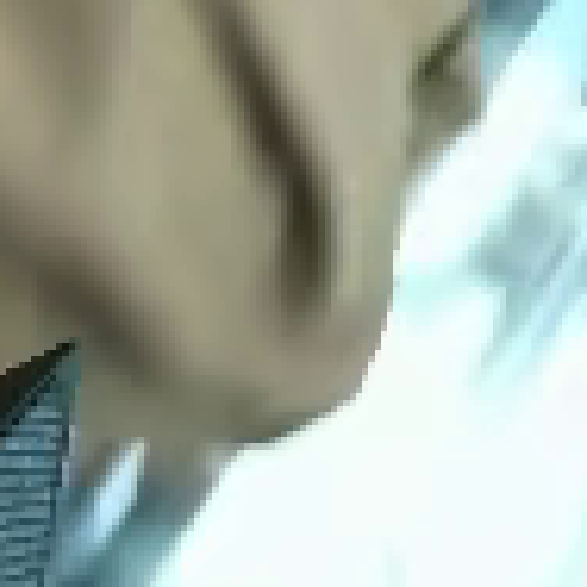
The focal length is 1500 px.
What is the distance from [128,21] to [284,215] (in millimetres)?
79

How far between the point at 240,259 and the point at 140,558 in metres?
0.10

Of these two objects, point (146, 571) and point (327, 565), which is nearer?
point (327, 565)

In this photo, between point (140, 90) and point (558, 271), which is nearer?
point (140, 90)

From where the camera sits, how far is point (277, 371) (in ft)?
1.36

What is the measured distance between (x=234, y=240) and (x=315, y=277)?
0.03 metres

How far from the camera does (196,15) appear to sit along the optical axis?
35.6 cm

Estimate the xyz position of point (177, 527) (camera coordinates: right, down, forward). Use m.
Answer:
(-0.032, 0.066, 0.434)

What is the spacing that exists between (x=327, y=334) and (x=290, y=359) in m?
0.01

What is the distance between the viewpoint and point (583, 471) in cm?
61.6

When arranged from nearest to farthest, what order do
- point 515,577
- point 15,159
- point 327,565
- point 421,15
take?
point 327,565
point 15,159
point 421,15
point 515,577

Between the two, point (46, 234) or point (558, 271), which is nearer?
point (46, 234)

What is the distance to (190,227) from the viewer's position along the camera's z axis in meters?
0.37

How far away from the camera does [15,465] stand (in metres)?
0.13

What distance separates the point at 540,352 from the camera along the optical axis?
0.54 meters

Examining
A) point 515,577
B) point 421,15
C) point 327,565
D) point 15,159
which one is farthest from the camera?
point 515,577

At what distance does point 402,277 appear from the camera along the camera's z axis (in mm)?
478

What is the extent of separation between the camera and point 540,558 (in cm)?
60.9

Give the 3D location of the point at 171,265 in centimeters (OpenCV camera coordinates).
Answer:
(-2.9, -0.7, 36.8)

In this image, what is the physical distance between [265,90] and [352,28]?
45 mm

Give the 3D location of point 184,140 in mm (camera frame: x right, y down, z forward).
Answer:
(-27, -37, 365)

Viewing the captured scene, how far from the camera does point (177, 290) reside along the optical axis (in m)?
0.37

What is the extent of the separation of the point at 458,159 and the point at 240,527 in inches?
14.33
